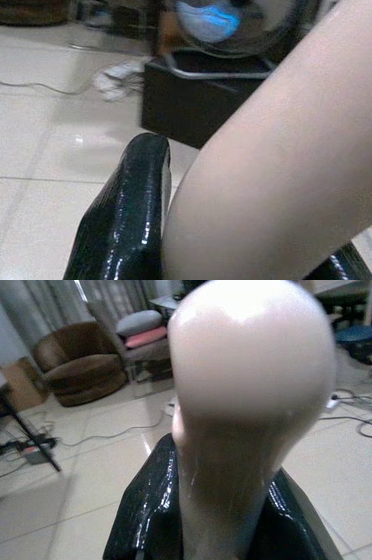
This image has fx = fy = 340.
Seen from the camera, the spot at pixel (36, 183) lies further off than the spot at pixel (355, 74) by about 95.9 cm.
The pale handle seen at (319, 138) and the spot at pixel (287, 212) sit about 1.7 cm from each other.
The depth of the pale handle seen at (319, 138) is 6.9 cm.
The distance from the camera to the spot at pixel (287, 212) is 7.3 cm.
The picture puts the spot at pixel (290, 208) at a depth of 7.2 cm.
Measured in 3D, the distance from the spot at pixel (290, 208) to the spot at pixel (36, 183) is 107.1 cm.
